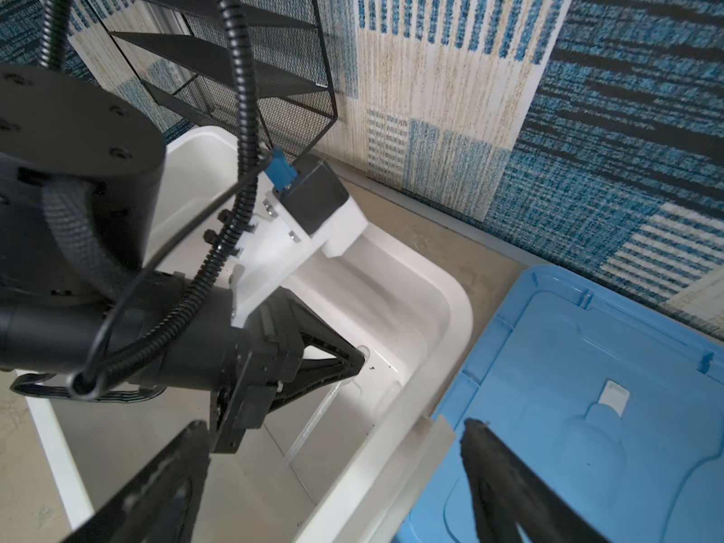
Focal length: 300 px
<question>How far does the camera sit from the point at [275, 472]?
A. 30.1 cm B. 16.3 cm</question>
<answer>A. 30.1 cm</answer>
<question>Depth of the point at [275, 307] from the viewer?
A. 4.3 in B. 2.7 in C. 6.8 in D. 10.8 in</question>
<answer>C. 6.8 in</answer>
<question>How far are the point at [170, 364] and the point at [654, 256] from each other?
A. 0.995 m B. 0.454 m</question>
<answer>B. 0.454 m</answer>
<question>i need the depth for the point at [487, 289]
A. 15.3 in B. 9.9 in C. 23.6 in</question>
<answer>A. 15.3 in</answer>
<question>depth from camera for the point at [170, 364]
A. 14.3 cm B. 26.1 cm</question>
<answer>A. 14.3 cm</answer>
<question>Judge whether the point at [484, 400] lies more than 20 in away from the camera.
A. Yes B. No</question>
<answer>B. No</answer>
